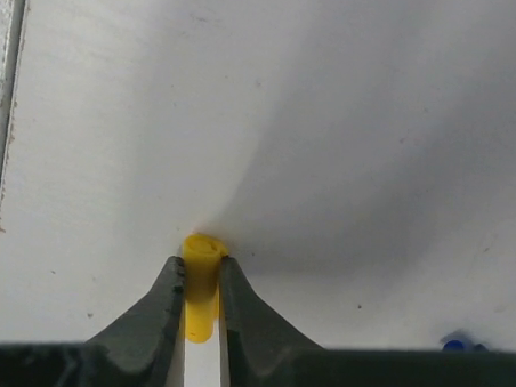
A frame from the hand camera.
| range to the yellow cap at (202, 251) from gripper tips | 1.1 cm |
